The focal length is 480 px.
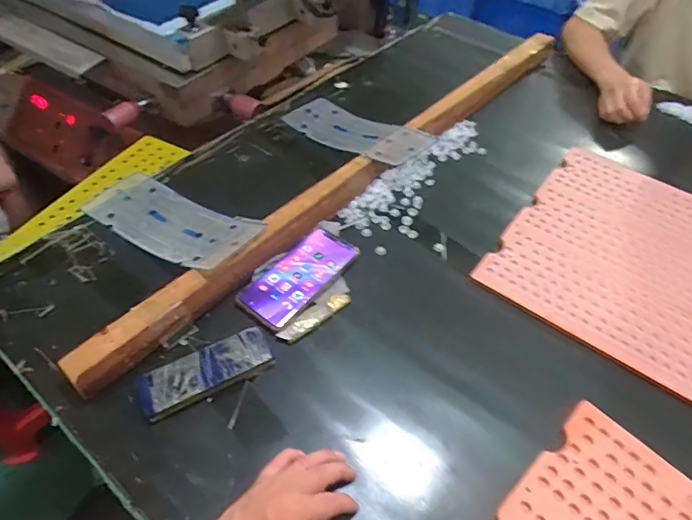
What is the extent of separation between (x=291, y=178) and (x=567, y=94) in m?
0.581

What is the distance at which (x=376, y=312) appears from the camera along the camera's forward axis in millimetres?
617

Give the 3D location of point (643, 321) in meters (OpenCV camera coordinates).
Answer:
(0.371, 0.077, 0.602)

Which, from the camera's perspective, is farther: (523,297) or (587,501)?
(523,297)

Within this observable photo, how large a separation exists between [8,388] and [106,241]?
709mm

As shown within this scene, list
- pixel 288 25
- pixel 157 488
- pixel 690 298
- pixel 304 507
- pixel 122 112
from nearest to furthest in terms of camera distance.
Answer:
pixel 304 507 → pixel 157 488 → pixel 690 298 → pixel 122 112 → pixel 288 25

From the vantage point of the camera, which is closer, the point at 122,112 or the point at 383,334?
the point at 383,334

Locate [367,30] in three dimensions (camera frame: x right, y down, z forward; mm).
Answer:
(57, -614, 1289)

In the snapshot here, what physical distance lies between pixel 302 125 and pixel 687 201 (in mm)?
635

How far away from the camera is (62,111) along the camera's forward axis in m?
1.181

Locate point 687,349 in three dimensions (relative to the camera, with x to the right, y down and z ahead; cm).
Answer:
(41.0, 10.7, 57.8)

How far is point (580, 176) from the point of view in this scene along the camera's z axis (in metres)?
0.783

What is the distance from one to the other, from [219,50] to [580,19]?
739 mm

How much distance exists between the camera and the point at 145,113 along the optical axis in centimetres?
93.8

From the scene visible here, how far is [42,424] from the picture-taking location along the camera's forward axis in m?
1.213

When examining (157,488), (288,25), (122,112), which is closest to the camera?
(157,488)

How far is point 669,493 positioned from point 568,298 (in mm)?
233

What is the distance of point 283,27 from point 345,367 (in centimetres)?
73.9

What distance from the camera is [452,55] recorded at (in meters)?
1.104

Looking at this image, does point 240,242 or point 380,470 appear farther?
point 240,242

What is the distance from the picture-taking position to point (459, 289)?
64.2 centimetres

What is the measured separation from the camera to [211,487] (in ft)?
1.545

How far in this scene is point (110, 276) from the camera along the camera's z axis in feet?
2.057
